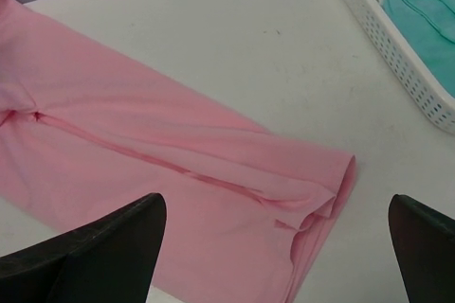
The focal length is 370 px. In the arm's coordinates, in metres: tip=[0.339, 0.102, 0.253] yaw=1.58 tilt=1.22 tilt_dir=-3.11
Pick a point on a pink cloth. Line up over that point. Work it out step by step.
Pink cloth: at (83, 132)
Going straight down, the gripper lands at: (288, 249)
Gap right in the picture ≈ -0.245 m
Gap up in the picture ≈ 0.139 m
Picture right, in the arm's axes = (cos(yaw), sin(yaw)) = (cos(1.58), sin(1.58)) = (-0.009, 1.000)
Picture up, in the arm's axes = (-sin(yaw), cos(yaw)) = (-1.000, -0.009)
Move = gap right * picture right + gap up * picture up = -0.245 * (-0.009, 1.000) + 0.139 * (-1.000, -0.009) = (-0.137, -0.246) m
Goal = tip + move = (0.339, 0.102) + (-0.137, -0.246) = (0.202, -0.144) m
Length of the move = sqrt((-0.137)^2 + (-0.246)^2) = 0.282 m
Already lined up (within 0.02 m)? 0.282 >= 0.02, so no
